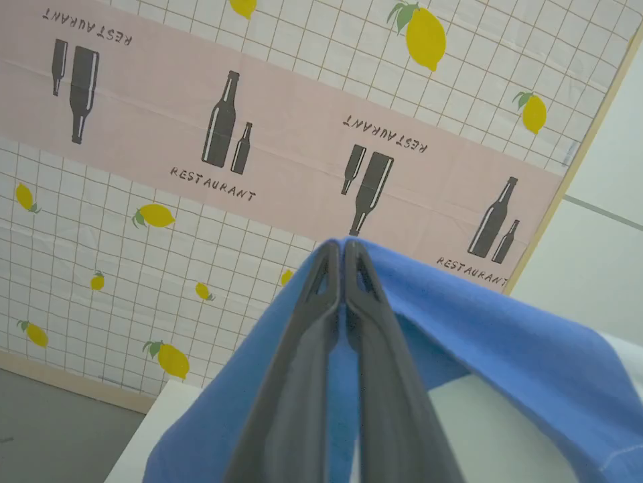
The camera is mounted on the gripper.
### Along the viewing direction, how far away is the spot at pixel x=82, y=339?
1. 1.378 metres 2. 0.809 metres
2

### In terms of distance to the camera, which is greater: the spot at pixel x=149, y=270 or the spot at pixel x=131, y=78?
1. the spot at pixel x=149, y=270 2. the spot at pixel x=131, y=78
1

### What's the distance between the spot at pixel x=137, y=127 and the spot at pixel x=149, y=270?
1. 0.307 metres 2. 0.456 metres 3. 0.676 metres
1

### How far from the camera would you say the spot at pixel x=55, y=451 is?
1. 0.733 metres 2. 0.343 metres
1

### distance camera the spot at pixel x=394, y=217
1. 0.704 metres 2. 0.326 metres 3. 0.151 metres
1

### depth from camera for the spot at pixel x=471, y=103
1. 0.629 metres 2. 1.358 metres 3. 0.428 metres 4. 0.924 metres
1

